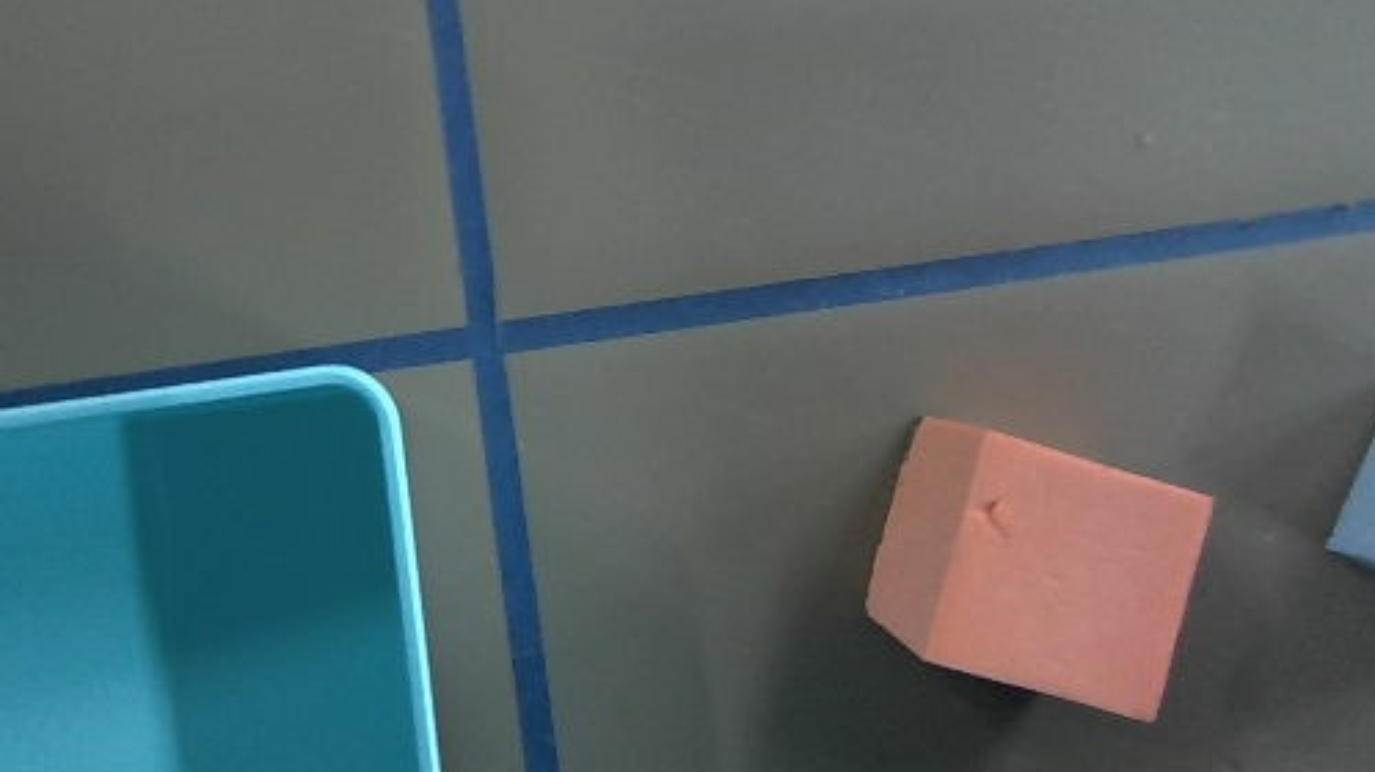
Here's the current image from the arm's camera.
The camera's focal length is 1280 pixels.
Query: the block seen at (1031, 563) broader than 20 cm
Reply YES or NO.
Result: NO
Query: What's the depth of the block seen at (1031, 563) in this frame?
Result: The block seen at (1031, 563) sits 32.8 cm from the camera.
